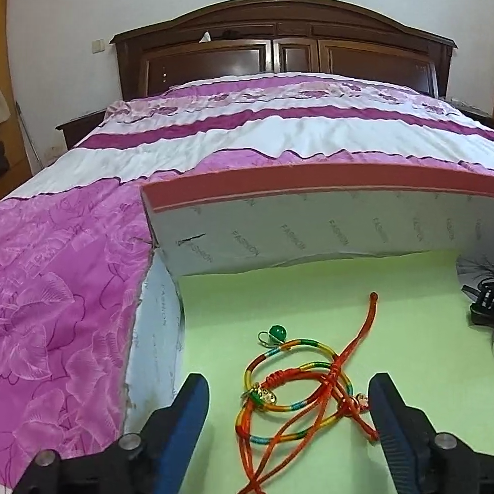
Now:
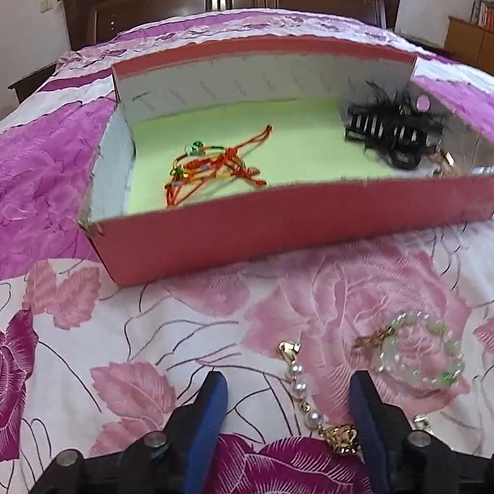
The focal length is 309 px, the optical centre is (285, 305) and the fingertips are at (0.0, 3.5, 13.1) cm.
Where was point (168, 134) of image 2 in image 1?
[232, 297]
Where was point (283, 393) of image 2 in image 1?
out of view
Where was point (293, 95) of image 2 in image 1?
[409, 246]
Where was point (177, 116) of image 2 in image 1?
[245, 272]
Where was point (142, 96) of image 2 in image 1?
[193, 239]
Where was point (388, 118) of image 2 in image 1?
out of view
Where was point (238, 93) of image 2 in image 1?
[336, 242]
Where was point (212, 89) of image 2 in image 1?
[298, 235]
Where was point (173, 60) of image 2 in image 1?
[241, 189]
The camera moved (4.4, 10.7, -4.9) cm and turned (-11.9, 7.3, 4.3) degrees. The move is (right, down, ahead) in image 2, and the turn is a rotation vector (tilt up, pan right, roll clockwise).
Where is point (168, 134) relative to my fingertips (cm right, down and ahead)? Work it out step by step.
Match in image 1: (232, 297)
Lens distortion: too large to triangulate
Depth by eye ≈ 22.1 cm
Right of the camera ≈ -9.9 cm
Down from the camera ≈ -14.5 cm
From the fingertips = (right, down, depth) − fingertips = (-9.9, -14.5, 22.1) − (0.0, 3.5, 13.1) = (-9.9, -18.0, 9.0) cm
Between the fingers? no
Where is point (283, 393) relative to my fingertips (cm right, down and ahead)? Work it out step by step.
Match in image 1: out of view, so can't triangulate
Depth by eye ≈ 12.3 cm
Right of the camera = (x − centre x) × depth / focal length = (283 − 285) × 12.3 / 309 = -0.1 cm
Down from the camera = (y − centre y) × depth / focal length = (393 − 305) × 12.3 / 309 = 3.5 cm
From the fingertips = (right, down, depth) − fingertips = (-0.1, 3.5, 12.3) − (0.0, 3.5, 13.1) = (-0.1, 0.0, -0.8) cm
Between the fingers? yes
